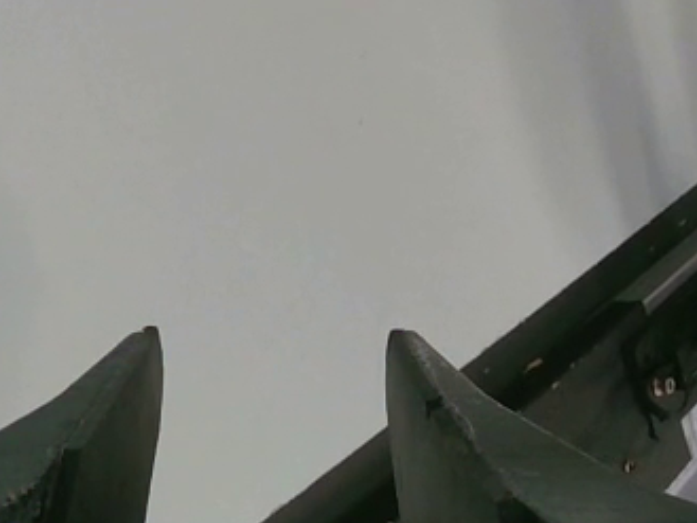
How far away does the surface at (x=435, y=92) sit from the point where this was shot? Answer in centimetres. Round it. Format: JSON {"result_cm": 40}
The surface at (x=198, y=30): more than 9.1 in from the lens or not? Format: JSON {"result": true}
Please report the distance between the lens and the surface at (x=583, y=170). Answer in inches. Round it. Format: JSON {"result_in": 19}
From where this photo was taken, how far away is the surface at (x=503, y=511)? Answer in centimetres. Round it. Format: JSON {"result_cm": 8}
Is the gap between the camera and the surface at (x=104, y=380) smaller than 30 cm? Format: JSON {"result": true}
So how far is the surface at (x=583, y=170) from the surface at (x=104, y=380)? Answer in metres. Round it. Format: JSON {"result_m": 0.42}
